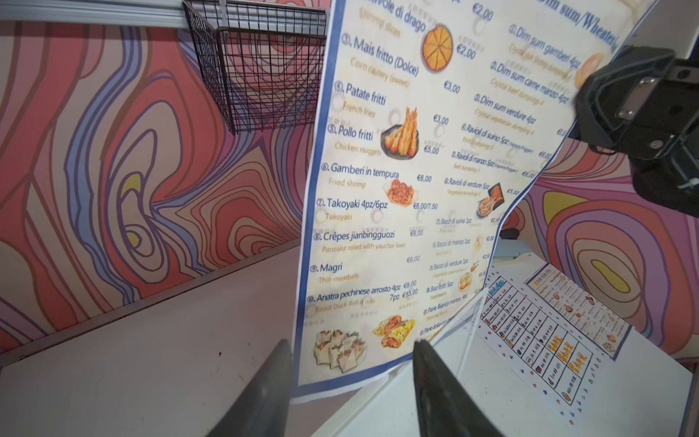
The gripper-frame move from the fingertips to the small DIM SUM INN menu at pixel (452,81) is 5.6 centimetres right, 8.9 centimetres up and 8.9 centimetres forward.
